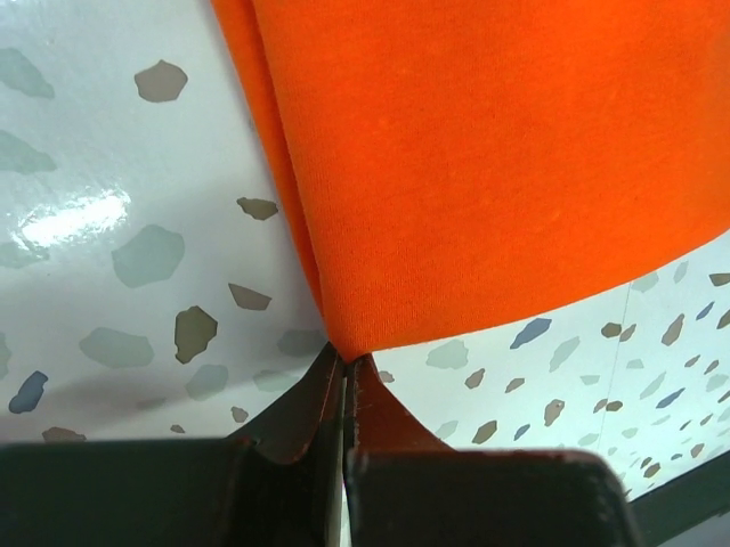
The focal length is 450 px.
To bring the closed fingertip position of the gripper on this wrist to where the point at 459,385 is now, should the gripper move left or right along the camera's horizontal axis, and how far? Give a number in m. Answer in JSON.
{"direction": "right", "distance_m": 0.044}

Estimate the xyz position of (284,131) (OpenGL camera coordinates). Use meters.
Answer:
(-0.021, 0.034, -0.104)

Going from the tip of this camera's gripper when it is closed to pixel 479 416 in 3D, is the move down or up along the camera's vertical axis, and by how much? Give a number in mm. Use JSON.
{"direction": "down", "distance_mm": 39}

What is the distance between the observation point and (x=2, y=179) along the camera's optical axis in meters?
0.093

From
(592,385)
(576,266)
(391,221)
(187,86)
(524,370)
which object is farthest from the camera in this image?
(592,385)

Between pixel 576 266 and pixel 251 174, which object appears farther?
pixel 576 266

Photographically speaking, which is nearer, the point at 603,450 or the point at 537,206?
the point at 537,206

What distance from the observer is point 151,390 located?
13.5 cm

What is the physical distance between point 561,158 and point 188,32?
10.2 centimetres

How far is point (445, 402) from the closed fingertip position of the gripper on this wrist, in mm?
63

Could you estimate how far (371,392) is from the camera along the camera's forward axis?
0.098m

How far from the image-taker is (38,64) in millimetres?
85

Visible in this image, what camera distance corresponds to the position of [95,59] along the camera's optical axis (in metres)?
0.087

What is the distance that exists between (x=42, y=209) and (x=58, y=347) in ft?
0.131

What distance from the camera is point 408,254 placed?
12.7 cm

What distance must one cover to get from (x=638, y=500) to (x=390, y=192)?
1.173 feet

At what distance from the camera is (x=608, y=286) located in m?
0.159

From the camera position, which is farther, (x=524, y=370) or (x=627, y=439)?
(x=627, y=439)

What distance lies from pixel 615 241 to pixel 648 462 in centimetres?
23.7

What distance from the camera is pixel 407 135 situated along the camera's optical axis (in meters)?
0.113

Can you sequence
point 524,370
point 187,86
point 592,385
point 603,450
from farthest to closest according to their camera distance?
point 603,450 > point 592,385 > point 524,370 > point 187,86

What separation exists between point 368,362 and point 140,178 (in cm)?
7.2

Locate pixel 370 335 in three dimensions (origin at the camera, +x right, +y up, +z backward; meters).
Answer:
(-0.001, -0.017, -0.133)

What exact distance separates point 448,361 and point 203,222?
0.348 ft

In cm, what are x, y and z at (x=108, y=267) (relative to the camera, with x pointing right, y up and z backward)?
(-6.6, 0.3, -11.0)

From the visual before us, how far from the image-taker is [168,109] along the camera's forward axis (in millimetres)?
96

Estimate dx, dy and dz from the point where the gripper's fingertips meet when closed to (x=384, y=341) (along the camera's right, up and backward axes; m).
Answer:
(0.012, 0.005, 0.013)
